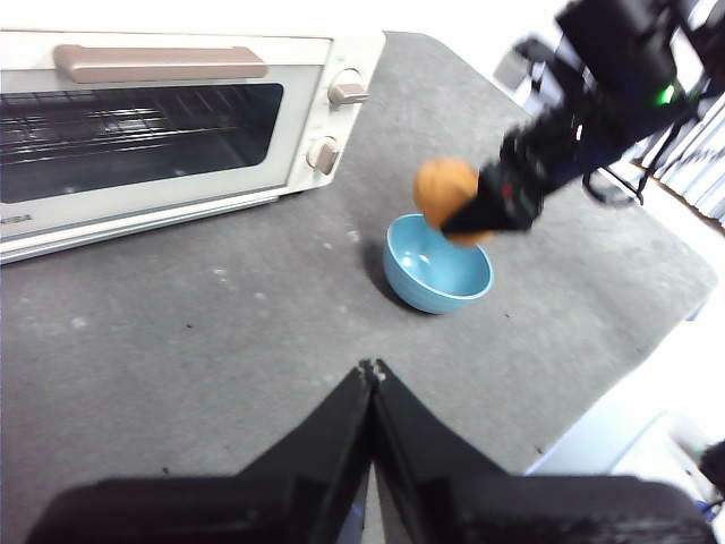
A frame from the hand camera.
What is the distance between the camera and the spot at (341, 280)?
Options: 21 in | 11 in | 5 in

21 in

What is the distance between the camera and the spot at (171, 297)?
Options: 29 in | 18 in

18 in

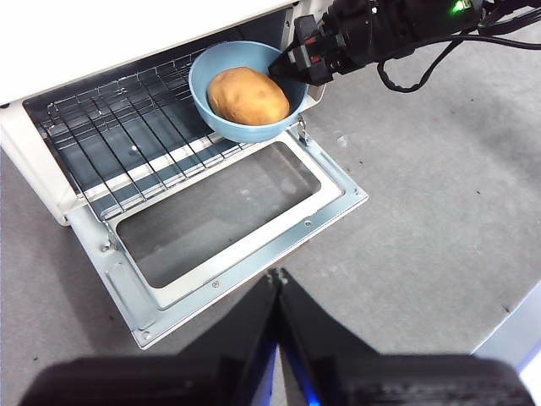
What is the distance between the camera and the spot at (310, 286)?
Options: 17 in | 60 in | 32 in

17 in

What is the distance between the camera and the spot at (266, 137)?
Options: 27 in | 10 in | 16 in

16 in

